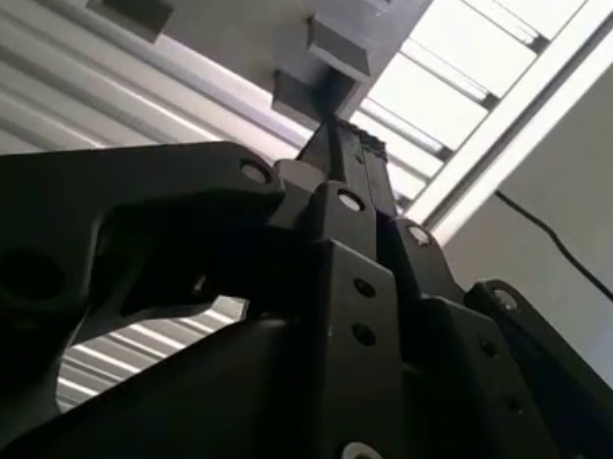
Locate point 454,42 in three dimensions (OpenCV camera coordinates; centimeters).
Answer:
(7.8, -9.8, 32.8)

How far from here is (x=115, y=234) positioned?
90 millimetres

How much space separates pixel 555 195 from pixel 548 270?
21.0cm

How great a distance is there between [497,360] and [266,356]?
33 mm

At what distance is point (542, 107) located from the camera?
34.7cm

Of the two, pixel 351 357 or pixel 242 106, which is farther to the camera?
pixel 242 106

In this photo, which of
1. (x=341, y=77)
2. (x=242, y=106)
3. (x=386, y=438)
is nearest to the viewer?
(x=386, y=438)

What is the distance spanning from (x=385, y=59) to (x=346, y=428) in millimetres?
282

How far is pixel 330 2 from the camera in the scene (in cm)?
30.8

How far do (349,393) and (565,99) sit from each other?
1.039ft

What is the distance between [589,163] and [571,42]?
1.077 m

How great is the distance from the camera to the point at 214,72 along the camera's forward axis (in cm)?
33.8

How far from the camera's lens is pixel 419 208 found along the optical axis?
0.389 meters

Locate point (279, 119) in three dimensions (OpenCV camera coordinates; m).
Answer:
(-0.015, -0.062, 0.355)

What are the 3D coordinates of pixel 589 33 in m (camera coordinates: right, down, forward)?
(0.149, -0.103, 0.325)

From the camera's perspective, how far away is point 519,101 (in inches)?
13.68

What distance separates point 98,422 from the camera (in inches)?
2.58

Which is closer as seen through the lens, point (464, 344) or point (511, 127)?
point (464, 344)

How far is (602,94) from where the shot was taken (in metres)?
1.215

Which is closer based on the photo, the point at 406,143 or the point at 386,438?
the point at 386,438

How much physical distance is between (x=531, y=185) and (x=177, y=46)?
1150 mm

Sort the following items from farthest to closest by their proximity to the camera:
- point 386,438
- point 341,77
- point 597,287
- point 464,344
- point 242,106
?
point 597,287 > point 242,106 > point 341,77 > point 464,344 > point 386,438

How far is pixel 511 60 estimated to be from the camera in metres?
0.333
